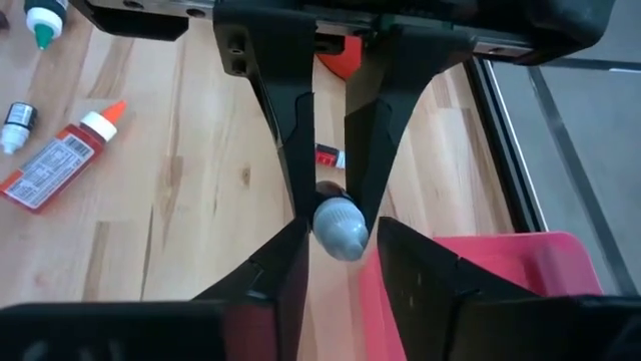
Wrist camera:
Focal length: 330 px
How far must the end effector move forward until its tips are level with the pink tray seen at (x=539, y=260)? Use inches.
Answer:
approximately 6.4 inches
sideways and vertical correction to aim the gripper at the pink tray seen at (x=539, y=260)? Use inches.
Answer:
right by 7.8 inches and down by 4.8 inches
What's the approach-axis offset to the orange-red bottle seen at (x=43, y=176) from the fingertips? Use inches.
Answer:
approximately 5.9 inches
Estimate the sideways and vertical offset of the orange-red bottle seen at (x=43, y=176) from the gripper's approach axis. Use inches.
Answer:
left by 9.2 inches and down by 1.4 inches
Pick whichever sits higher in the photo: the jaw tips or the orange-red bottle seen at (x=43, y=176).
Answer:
the orange-red bottle seen at (x=43, y=176)
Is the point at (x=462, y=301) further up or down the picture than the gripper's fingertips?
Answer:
down
